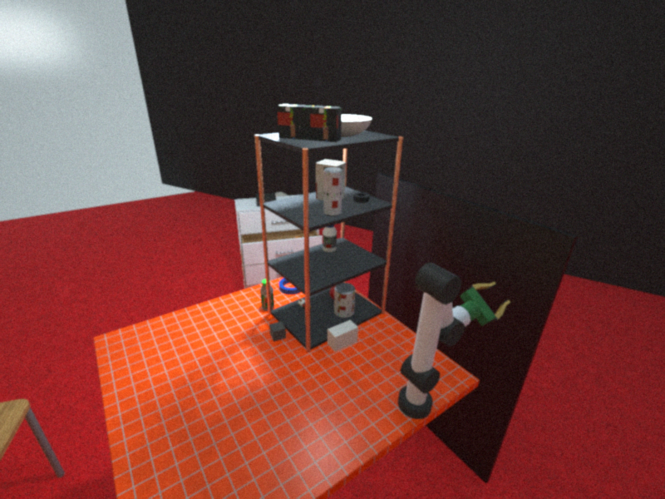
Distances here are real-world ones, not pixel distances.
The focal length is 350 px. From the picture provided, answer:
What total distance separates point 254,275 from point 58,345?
4.455ft

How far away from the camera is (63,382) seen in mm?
2039

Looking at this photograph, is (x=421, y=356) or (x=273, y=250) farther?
(x=273, y=250)

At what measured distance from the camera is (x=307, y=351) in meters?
1.132

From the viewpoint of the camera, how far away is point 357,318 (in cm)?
127.6

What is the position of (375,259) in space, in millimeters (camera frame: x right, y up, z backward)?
(152, -34, -1245)

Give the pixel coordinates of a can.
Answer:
[332, 191]

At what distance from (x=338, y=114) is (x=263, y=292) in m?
0.689

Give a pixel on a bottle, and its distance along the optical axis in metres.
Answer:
(329, 239), 1.264 metres

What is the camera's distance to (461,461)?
1.662 meters

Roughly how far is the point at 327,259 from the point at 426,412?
56.5 centimetres

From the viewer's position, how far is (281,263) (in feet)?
3.953

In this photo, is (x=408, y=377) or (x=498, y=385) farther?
(x=498, y=385)

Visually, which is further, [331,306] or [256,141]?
[331,306]

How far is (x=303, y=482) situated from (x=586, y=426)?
5.946 ft

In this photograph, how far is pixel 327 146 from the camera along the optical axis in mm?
890

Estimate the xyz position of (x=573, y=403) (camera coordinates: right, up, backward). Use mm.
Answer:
(1353, -867, -1972)

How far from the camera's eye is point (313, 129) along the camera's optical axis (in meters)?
0.945

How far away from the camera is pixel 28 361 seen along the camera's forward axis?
2.178 metres

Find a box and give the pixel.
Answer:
[342, 335]
